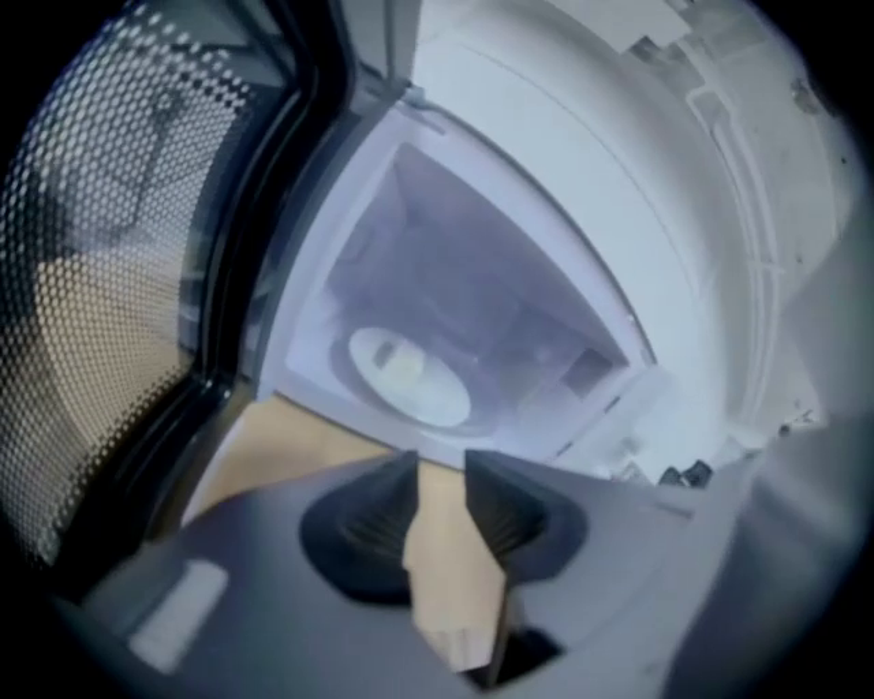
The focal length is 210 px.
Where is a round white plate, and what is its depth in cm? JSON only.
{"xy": [406, 377], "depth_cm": 20.0}
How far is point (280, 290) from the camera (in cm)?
10.4
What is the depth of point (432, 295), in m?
0.391
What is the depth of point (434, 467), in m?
0.201
